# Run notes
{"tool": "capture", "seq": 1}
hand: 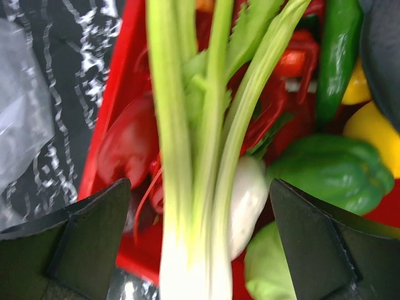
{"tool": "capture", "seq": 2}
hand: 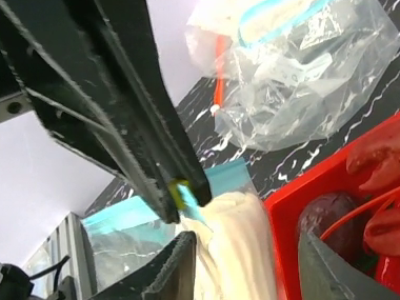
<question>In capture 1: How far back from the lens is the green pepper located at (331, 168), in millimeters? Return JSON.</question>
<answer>{"value_mm": 168}</answer>
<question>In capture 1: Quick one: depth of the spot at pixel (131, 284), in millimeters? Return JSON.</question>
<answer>{"value_mm": 346}</answer>
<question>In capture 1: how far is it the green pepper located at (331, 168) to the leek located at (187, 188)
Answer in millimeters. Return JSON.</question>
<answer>{"value_mm": 100}</answer>
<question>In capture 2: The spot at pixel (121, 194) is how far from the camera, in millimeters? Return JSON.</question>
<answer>{"value_mm": 772}</answer>
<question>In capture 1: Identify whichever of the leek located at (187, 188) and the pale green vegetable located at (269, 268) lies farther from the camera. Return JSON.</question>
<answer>{"value": "pale green vegetable"}</answer>
